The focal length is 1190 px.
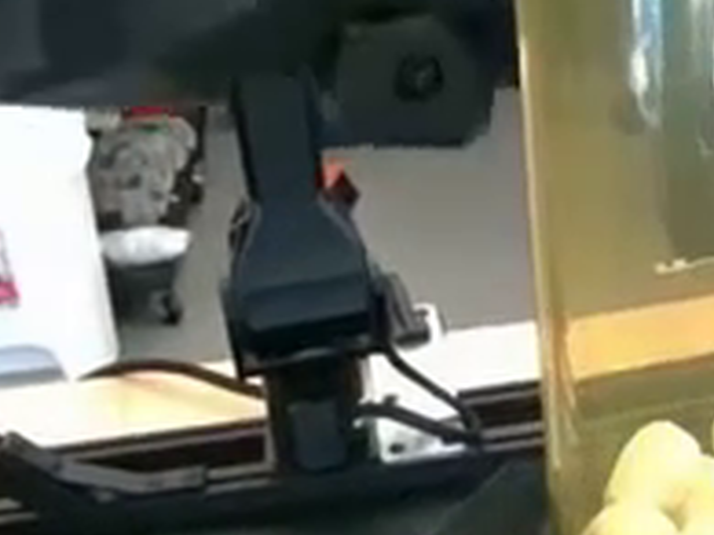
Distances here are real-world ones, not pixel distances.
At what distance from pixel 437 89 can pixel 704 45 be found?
10.0 cm

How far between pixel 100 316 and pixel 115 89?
2.505 metres

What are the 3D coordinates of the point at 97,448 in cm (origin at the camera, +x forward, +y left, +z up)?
(73.2, 14.9, -10.8)

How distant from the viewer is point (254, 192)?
616 millimetres

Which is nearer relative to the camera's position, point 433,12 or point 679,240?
point 679,240

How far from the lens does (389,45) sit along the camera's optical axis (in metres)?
0.173

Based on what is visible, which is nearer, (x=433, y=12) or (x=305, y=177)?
(x=433, y=12)

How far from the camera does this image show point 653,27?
78 millimetres

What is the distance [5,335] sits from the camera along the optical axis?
97.77 inches

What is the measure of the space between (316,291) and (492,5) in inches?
18.48

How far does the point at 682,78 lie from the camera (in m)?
0.079

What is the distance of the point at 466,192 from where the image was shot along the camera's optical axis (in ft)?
11.130

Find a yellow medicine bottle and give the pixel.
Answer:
(679,258)

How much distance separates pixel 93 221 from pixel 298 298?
198.8 centimetres

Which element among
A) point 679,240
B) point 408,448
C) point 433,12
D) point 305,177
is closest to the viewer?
point 679,240

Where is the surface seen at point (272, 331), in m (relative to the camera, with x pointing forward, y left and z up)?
(0.643, 0.041, -0.034)

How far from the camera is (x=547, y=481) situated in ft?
0.318

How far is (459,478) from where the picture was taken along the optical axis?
673 mm
